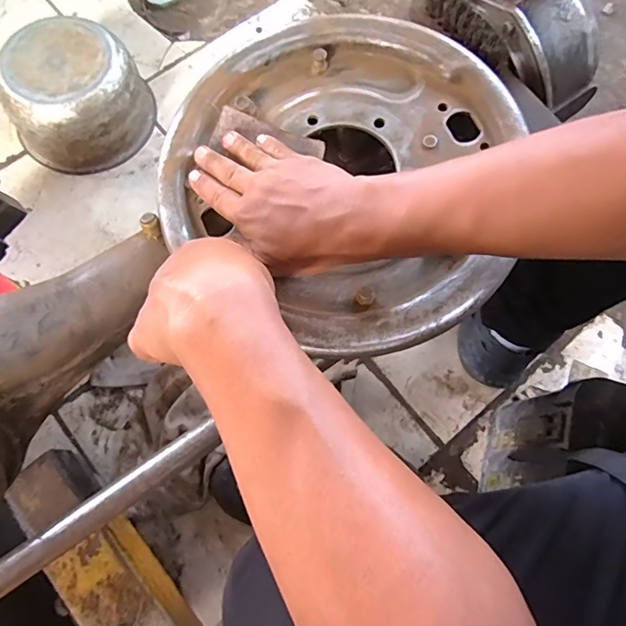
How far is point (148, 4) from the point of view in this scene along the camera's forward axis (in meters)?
0.896

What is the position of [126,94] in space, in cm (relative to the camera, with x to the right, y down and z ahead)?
(-28.8, -33.7, 72.8)

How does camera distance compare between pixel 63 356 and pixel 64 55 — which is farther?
pixel 64 55

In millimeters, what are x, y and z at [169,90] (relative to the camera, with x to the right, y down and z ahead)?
(-256, -397, 843)

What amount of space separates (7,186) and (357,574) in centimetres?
84.9

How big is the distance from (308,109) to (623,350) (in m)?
0.626

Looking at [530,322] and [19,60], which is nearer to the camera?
[530,322]

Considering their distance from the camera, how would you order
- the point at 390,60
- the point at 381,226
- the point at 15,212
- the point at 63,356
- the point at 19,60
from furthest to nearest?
the point at 19,60
the point at 15,212
the point at 390,60
the point at 63,356
the point at 381,226

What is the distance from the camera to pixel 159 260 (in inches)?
15.72

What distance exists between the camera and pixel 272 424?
0.643ft

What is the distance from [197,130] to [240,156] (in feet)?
0.159

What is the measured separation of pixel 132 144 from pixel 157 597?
677 millimetres

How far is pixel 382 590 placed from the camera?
17.0 cm

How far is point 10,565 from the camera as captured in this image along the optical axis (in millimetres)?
307

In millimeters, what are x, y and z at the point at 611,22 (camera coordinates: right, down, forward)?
(565, -550, 928)

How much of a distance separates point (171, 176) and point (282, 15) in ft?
2.255

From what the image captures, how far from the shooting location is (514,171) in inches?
10.66

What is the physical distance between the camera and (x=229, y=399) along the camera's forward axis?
20.7cm

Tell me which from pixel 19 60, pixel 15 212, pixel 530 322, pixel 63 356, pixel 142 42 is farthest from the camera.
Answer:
pixel 142 42

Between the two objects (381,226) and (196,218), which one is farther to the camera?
(196,218)

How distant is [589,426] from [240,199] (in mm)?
416

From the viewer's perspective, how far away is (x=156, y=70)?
857mm

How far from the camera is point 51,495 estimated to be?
49.5 cm
